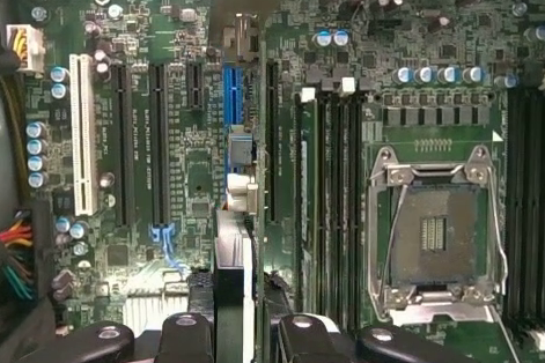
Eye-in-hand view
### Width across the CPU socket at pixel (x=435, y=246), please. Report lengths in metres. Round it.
Close to 0.08 metres.

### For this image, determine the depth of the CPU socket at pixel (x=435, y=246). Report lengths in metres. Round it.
Somewhere near 0.26 metres.

